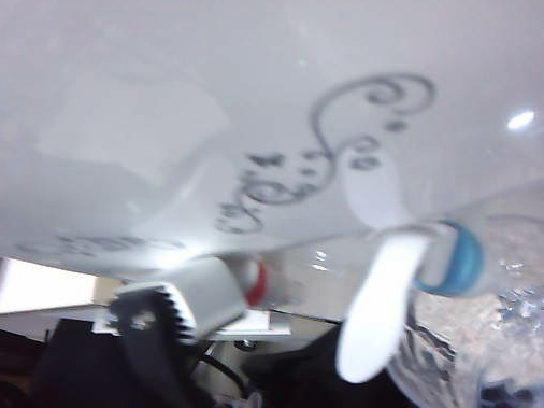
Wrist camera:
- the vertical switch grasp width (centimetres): 1.8
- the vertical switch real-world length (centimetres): 4.9
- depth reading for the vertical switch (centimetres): 14.8
